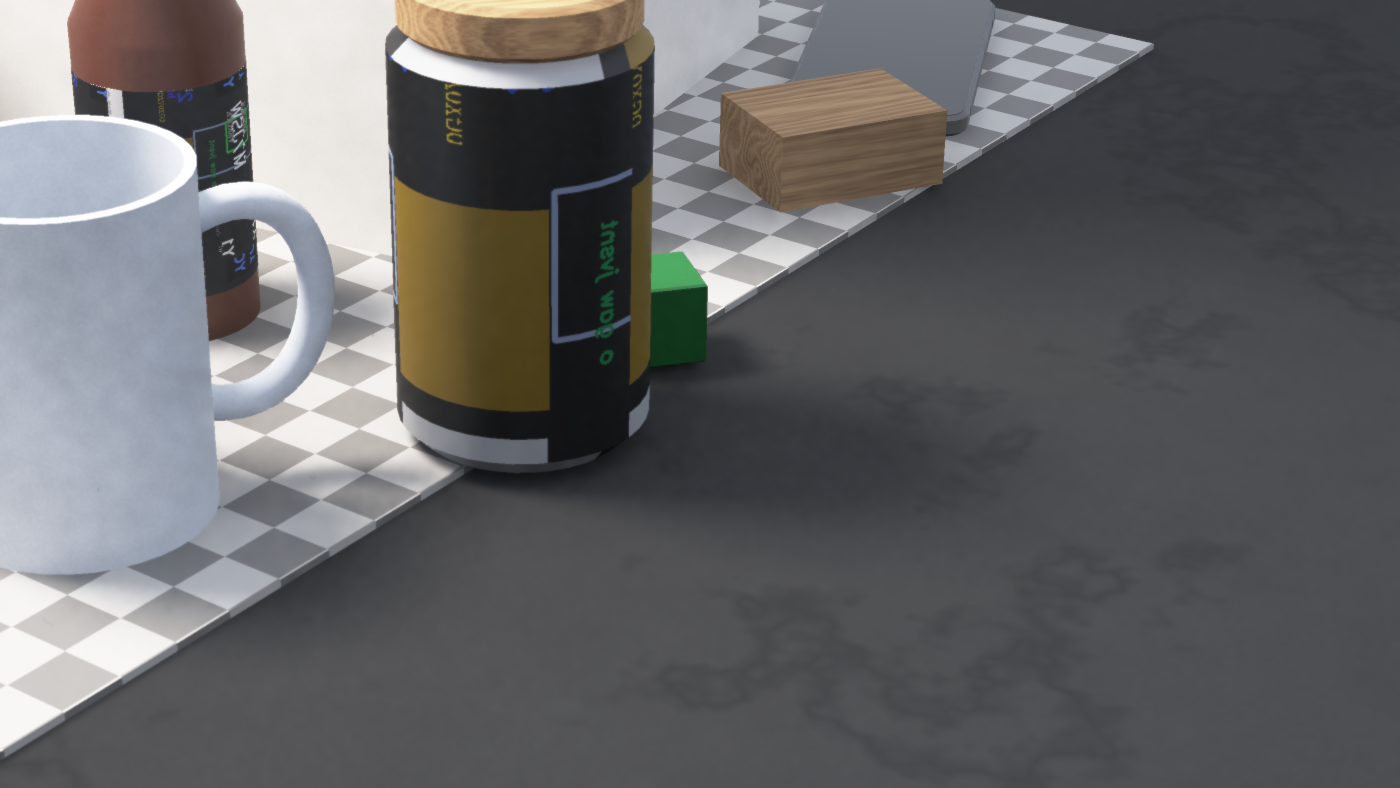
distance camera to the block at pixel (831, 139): 898 mm
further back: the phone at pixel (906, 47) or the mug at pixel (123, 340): the phone
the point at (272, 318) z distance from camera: 817 mm
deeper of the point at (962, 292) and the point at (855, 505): the point at (962, 292)
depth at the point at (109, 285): 646 mm
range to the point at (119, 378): 658 mm
